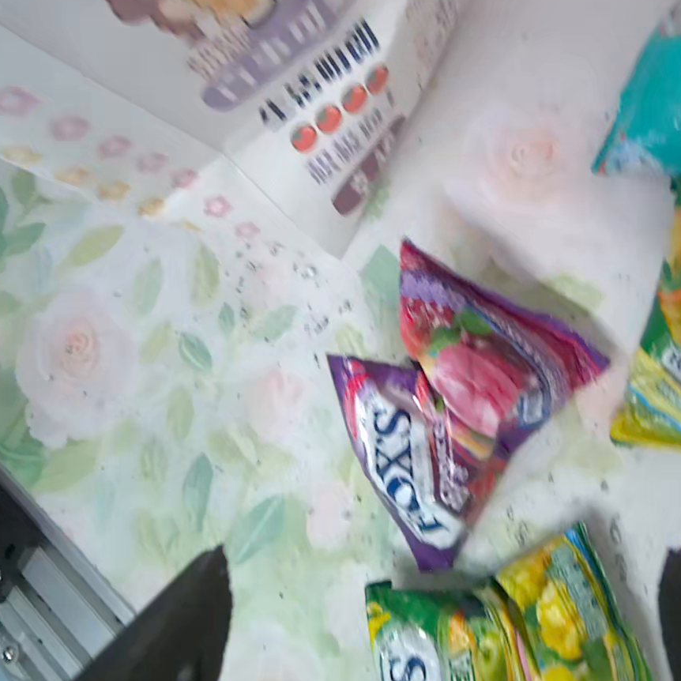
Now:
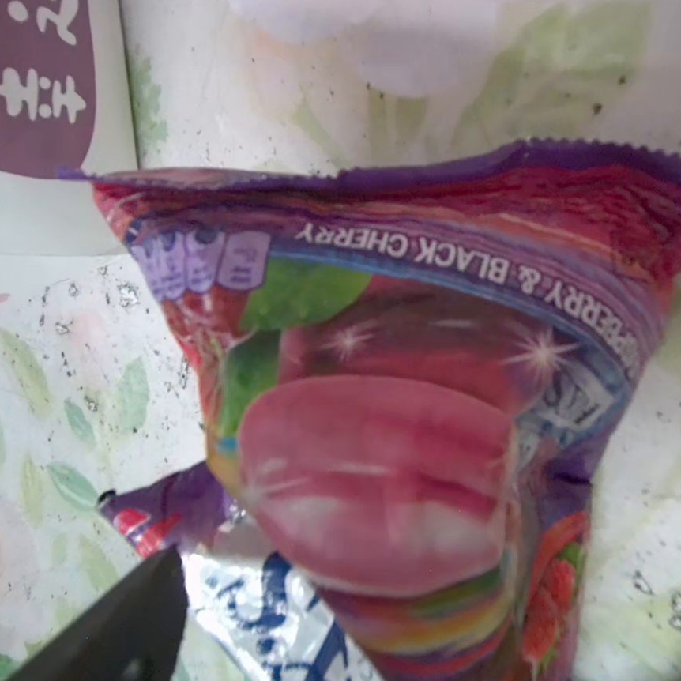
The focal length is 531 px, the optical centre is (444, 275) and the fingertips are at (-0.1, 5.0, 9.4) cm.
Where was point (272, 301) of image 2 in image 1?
[462, 319]
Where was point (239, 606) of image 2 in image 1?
[378, 422]
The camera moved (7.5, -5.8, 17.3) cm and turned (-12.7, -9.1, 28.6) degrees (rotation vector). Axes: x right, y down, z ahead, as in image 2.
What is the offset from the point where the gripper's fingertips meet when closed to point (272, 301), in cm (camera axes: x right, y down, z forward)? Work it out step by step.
Match in image 1: (462, 319)
Lens distortion: small
Corrected for the turn = (462, 319) rotated by (12.7, 9.1, -28.6) degrees = (535, 169)
Shift in x = 535 - 272 = 263 px
Pixels from centre = 535 - 444 = 91 px
Depth = (focal length * move right - pixels from centre * move ahead) / shift = (531 * 7.5 - 91 * 17.3) / 263 = (3982.5 - 1574.3) / 263 = 2408.2 / 263 = 9.2 cm
Right of the camera = (x - centre x) * depth / focal length = (272 - 444) * 9.2 / 531 = -3.0 cm
Down from the camera = (y - centre y) * depth / focal length = (301 - 275) * 9.2 / 531 = 0.5 cm
From the fingertips = (right, down, depth) - fingertips = (-3.0, 0.5, 9.2) - (-0.1, 5.0, 9.4) = (-2.9, -4.5, -0.2) cm
If I closed now, would that point be between the fingertips? no
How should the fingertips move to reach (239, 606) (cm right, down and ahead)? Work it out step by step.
Match in image 1: (378, 422)
Lens distortion: small
Corrected for the turn = (378, 422) rotated by (12.7, 9.1, -28.6) degrees = (508, 298)
Shift in y = 298 - 606 = -308 px
Pixels from centre = 298 - 275 = 23 px
Depth = (focal length * move down - pixels from centre * move ahead) / shift = (531 * (-5.8) - 23 * 17.3) / (-308) = (-3079.8 - 397.9) / (-308) = -3477.7 / (-308) = 11.3 cm
Right of the camera: about -4.3 cm
Down from the camera: about 6.6 cm
From the fingertips = (right, down, depth) - fingertips = (-4.3, 6.6, 11.3) - (-0.1, 5.0, 9.4) = (-4.2, 1.6, 1.9) cm
If I closed now, would that point be between the fingertips? no
